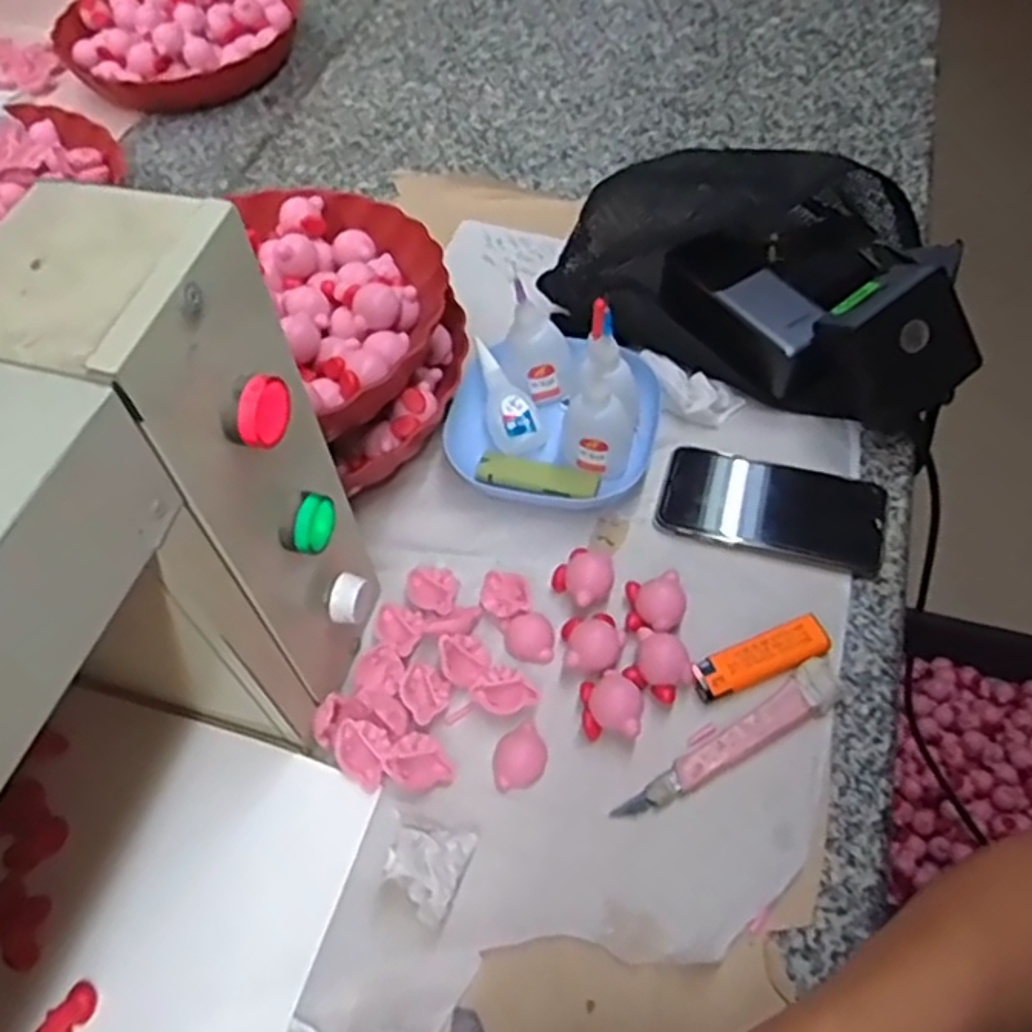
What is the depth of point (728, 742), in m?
0.46
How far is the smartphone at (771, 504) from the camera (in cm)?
55.3
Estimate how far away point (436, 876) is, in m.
0.41
